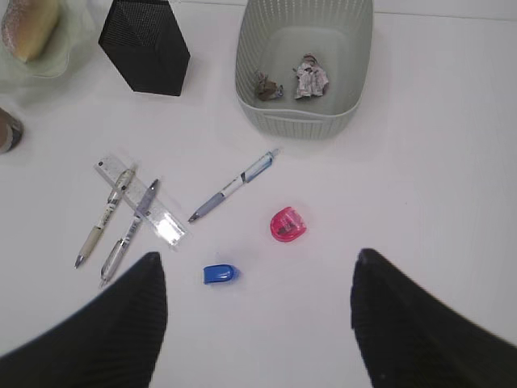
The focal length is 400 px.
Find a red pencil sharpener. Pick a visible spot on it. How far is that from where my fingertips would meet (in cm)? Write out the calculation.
Where the fingertips would meet: at (255, 261), depth: about 12.1 cm
Red pencil sharpener: at (287, 225), depth: about 48.0 cm
Forward = object depth - fingertip depth = 48.0 - 12.1 = 35.9 cm
Right of the fingertips: about 3.5 cm
Down from the fingertips: about 3.2 cm
Distance = sqrt(forward^2 + right^2 + down^2) = sqrt(35.9^2 + 3.5^2 + 3.2^2) = 36.2 cm
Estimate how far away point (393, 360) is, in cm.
9.0
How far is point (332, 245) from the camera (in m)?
0.48
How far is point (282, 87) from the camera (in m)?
0.55
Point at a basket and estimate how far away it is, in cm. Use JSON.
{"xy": [280, 30], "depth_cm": 58.8}
